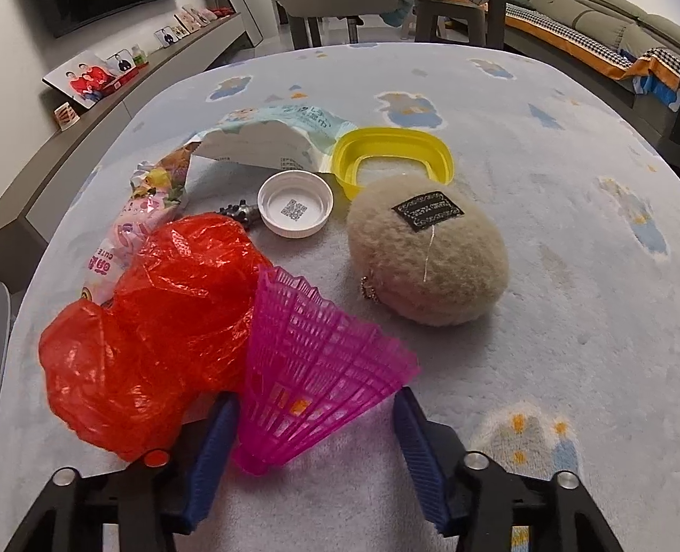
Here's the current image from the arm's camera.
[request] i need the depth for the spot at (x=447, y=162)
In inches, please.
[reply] 7.4 inches.
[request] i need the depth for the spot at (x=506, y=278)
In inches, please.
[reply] 4.7 inches.
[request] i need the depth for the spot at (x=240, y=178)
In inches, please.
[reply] 8.6 inches.
